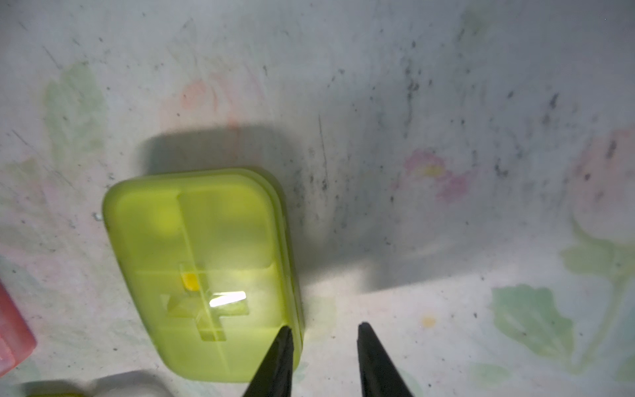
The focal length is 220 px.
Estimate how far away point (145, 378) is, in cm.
15.4
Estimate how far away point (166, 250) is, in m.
0.09
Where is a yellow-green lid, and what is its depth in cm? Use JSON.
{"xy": [195, 228], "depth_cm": 8.7}
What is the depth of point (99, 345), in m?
0.15
